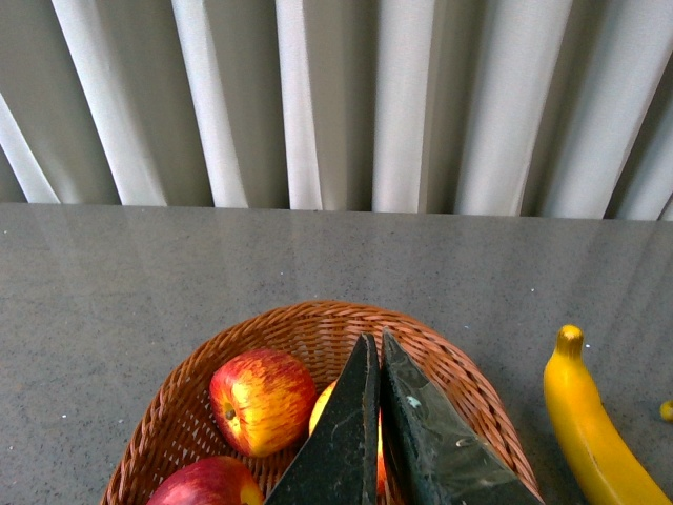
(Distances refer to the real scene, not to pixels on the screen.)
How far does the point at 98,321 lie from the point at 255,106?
0.342 meters

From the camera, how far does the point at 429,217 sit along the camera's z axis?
2.042 feet

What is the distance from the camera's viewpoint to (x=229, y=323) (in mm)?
440

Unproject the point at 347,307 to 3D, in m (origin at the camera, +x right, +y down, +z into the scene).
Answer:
(0.010, 0.040, 0.344)

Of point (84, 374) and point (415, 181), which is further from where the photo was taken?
point (415, 181)

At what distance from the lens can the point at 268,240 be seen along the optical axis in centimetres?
57.1

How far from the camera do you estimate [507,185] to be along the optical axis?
0.591 meters

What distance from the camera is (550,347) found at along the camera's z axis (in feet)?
1.338

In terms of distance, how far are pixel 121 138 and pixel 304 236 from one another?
0.302 metres

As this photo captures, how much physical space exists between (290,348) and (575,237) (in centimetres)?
44.2

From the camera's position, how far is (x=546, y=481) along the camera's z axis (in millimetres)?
300

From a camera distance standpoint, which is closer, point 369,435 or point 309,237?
point 369,435

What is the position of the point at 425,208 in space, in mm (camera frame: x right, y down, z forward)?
(135, -75, 632)

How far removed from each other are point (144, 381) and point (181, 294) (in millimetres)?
125

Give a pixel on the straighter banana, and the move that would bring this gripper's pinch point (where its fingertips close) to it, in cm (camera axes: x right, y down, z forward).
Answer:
(589,427), offset (16.6, 9.5, 18.5)

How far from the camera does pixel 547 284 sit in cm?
48.8

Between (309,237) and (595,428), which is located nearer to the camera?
(595,428)

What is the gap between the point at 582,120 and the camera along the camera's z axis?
55.2 centimetres
